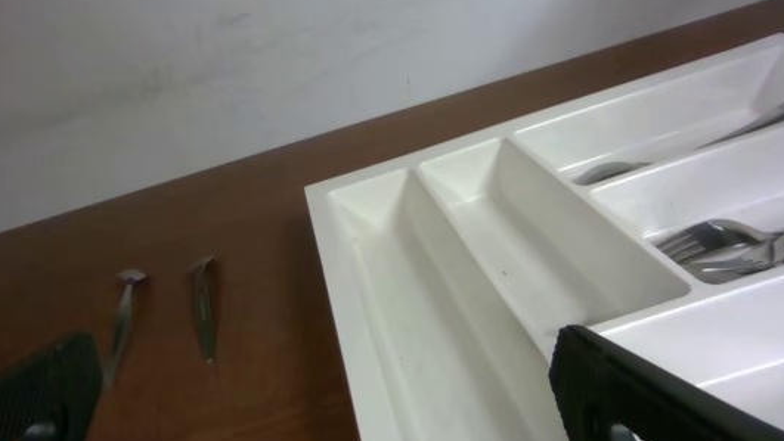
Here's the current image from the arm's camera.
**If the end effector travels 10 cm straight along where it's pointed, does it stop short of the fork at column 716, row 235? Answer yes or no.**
Yes

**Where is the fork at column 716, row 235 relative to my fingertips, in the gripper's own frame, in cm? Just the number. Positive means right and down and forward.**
24, 9, 18

